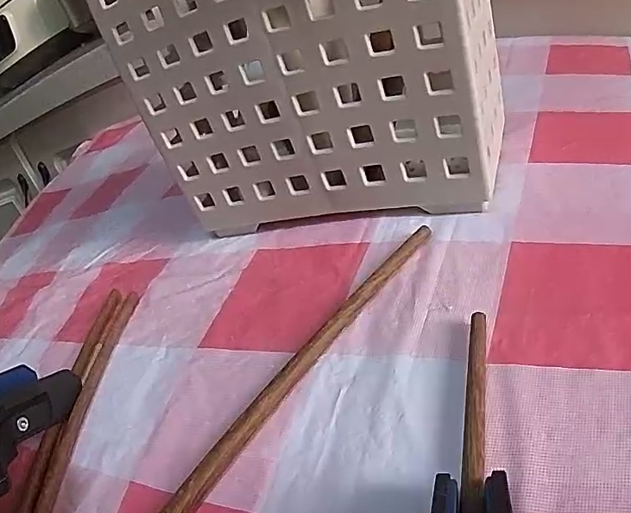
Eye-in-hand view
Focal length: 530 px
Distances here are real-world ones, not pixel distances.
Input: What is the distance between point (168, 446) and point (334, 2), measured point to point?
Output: Roughly 15.9 cm in a straight line.
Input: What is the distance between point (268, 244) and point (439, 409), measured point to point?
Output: Roughly 12.6 cm in a straight line.
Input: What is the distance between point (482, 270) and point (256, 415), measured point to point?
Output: Roughly 9.3 cm in a straight line.
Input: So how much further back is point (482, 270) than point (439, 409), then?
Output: Estimated 3.8 cm.
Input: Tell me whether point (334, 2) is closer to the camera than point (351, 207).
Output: Yes.
